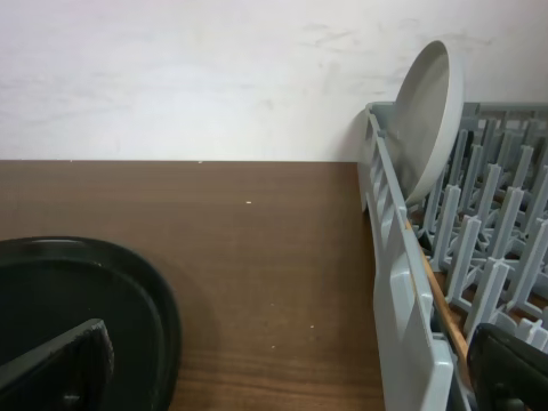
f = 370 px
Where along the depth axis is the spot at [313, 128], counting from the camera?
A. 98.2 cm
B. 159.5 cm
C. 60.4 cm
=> C. 60.4 cm
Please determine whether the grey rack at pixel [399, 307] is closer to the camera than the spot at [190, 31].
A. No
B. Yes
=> B. Yes
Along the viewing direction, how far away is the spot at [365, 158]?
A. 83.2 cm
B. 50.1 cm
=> B. 50.1 cm
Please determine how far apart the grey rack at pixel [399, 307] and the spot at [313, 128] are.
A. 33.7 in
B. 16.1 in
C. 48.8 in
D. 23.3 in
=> B. 16.1 in
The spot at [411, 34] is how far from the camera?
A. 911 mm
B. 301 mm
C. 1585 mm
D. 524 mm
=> D. 524 mm
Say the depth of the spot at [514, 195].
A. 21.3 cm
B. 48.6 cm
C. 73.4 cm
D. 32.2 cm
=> D. 32.2 cm
